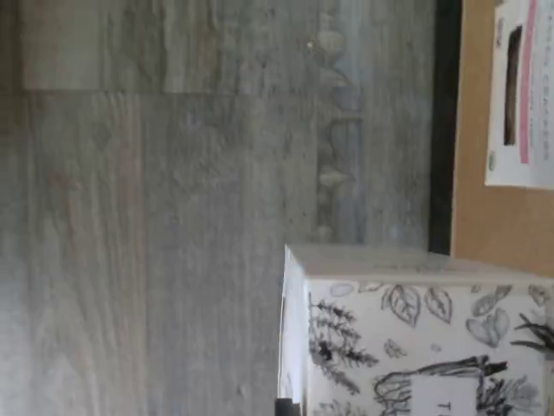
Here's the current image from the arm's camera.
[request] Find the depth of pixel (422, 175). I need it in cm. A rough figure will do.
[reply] 44 cm
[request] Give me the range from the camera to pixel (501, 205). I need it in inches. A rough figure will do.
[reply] 15 in
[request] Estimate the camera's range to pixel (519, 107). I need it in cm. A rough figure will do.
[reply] 31 cm
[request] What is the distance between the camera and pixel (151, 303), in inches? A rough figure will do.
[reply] 17 in
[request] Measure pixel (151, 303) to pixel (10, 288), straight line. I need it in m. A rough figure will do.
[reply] 0.12 m
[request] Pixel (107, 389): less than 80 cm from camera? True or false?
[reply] True
